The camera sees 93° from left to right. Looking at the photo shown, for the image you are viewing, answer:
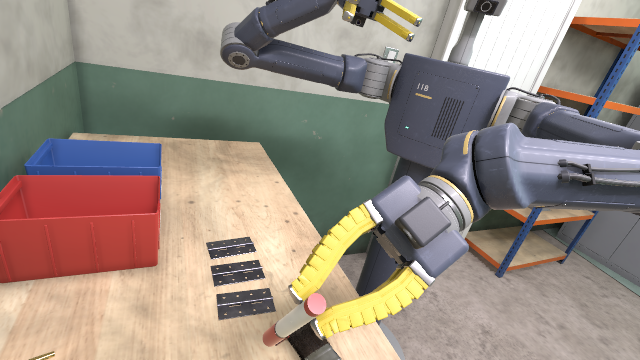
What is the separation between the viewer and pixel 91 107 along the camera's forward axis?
47.34 inches

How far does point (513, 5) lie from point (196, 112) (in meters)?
1.74

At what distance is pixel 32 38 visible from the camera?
771 millimetres

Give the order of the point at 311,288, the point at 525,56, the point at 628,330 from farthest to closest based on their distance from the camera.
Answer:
the point at 628,330
the point at 525,56
the point at 311,288

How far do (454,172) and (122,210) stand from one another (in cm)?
66.7

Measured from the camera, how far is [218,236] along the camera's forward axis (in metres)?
0.71

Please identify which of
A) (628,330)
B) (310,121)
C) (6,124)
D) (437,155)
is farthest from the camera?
(628,330)

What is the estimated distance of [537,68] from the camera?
77.03 inches

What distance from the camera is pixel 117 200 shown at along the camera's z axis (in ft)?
2.12

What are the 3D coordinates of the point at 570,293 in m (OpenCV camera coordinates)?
(1.927, 0.873, 2.361)

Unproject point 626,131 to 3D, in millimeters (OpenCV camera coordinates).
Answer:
(512, -81, 513)

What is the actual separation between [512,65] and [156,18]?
1915 mm

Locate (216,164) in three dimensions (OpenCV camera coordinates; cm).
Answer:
(-35.5, -5.3, 105.3)

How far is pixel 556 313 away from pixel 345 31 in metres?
2.31

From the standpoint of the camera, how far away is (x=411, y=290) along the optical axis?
0.27 meters

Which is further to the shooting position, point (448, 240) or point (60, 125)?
point (60, 125)

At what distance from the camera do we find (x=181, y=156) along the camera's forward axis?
3.456ft

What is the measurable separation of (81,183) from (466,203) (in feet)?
2.25

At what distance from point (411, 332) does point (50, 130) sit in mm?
1824

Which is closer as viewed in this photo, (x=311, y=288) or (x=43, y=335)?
(x=311, y=288)

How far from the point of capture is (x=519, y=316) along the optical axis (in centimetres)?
201.2

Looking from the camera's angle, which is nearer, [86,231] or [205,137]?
[86,231]

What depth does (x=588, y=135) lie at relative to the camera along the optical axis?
0.57 m
